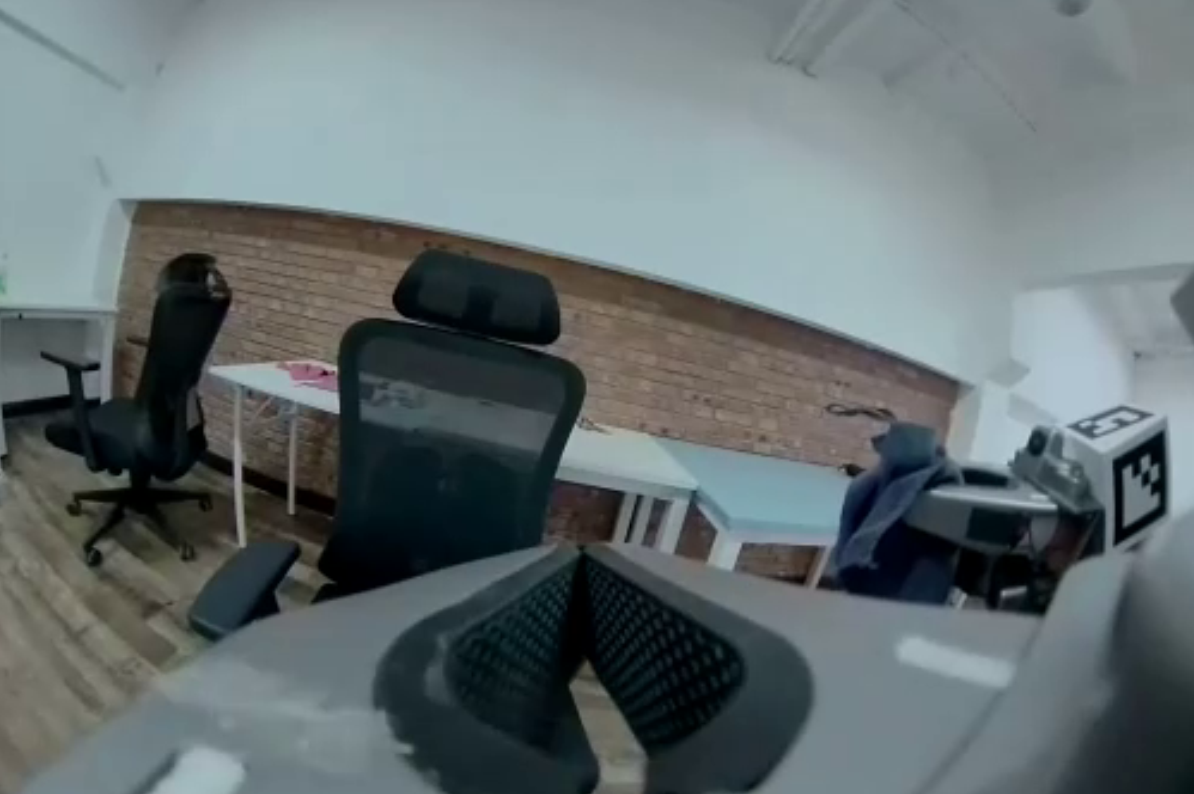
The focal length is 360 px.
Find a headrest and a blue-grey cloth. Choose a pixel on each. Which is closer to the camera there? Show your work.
Headrest: at (465, 295), depth ≈ 71.9 cm
Blue-grey cloth: at (879, 505), depth ≈ 16.9 cm
Comparison: 16.9 < 71.9
Closer to the camera: blue-grey cloth
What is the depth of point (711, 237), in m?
1.394
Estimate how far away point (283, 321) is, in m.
1.435
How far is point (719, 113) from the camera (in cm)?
134.9
